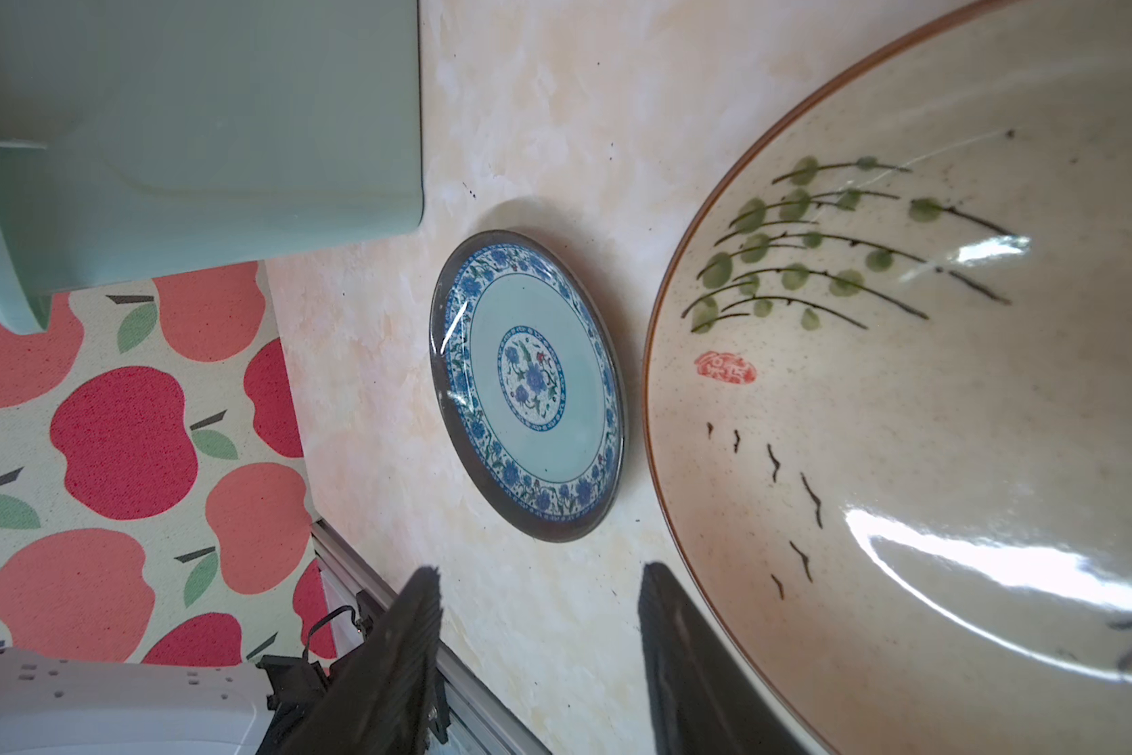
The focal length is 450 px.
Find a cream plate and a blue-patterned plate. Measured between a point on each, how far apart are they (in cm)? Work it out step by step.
Cream plate: pixel (912, 367), depth: about 12.4 cm
Blue-patterned plate: pixel (524, 361), depth: about 24.3 cm
Gap in the image plane: about 10.9 cm
Depth gap = 24.3 - 12.4 = 11.9 cm
Total distance = sqrt(gap in the image plane^2 + depth gap^2) = sqrt(10.9^2 + 11.9^2) = 16.1 cm
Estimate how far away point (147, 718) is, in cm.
33.5
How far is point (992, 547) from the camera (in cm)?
11.8
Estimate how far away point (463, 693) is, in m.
0.40
